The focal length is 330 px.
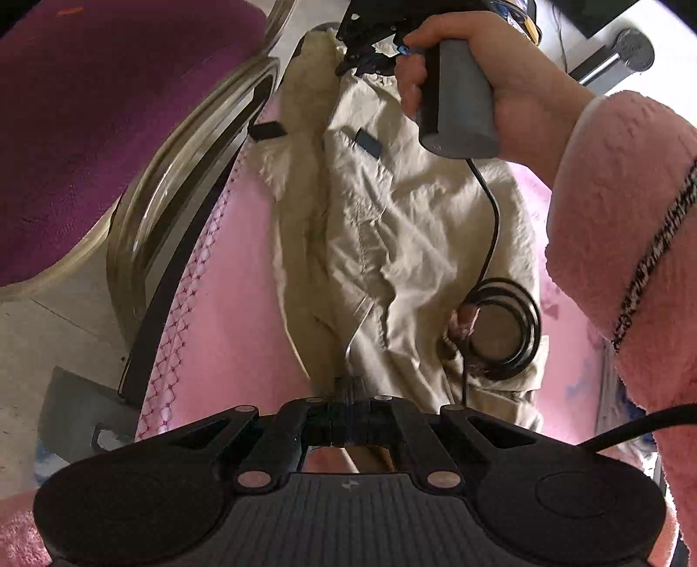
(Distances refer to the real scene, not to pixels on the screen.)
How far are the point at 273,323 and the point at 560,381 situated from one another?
1.110ft

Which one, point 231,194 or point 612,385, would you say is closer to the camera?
point 231,194

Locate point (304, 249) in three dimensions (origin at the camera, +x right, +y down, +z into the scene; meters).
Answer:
(-0.031, -0.039, 0.211)

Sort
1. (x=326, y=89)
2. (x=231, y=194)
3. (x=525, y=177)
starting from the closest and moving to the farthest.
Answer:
1. (x=231, y=194)
2. (x=326, y=89)
3. (x=525, y=177)

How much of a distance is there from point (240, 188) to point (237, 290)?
0.078 metres

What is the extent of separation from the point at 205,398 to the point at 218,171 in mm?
163

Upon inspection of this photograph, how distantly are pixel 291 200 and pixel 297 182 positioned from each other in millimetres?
19

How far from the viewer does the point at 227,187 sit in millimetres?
203

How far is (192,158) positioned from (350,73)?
0.191 metres

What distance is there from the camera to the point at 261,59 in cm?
25.7

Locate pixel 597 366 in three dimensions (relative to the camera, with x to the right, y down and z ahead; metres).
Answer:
(0.360, 0.085, 0.374)

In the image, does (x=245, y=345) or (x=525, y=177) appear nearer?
(x=245, y=345)

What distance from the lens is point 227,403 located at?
160 millimetres

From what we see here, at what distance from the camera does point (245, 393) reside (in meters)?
0.166

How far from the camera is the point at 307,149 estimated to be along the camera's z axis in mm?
243

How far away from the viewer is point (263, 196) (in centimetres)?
21.3

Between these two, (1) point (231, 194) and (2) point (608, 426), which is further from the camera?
(2) point (608, 426)

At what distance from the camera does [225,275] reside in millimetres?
183

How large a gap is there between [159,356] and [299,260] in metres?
0.105

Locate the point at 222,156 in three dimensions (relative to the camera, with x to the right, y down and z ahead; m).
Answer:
(-0.103, -0.120, 0.224)

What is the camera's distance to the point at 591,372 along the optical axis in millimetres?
364

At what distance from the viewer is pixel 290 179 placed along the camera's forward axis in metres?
0.228

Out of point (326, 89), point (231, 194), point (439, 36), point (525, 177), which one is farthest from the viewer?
point (525, 177)
